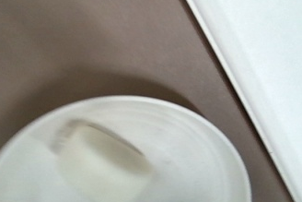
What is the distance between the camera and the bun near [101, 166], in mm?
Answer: Depth: 257 mm.
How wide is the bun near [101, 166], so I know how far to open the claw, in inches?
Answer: About 2.8 in across.
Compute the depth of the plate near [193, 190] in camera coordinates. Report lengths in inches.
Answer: 10.9 in.
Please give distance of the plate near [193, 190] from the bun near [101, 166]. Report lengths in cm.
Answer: It's about 7.7 cm.
